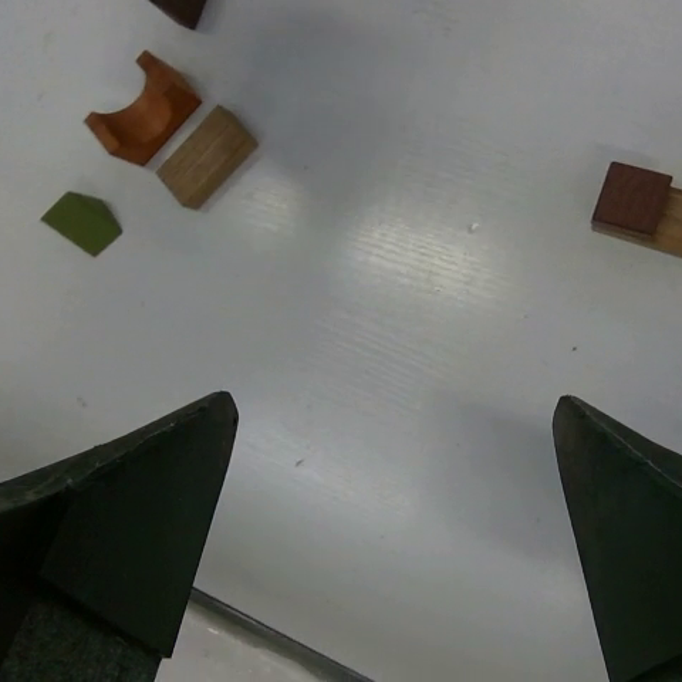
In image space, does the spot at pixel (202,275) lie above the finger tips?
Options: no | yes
yes
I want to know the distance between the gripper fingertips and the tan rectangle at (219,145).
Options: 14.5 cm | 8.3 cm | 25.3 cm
25.3 cm
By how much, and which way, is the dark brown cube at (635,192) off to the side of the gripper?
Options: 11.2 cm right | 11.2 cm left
11.2 cm right
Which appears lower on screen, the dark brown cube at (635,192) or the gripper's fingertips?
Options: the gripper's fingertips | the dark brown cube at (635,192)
the gripper's fingertips
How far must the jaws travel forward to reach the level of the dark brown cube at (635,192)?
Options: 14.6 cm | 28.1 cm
14.6 cm
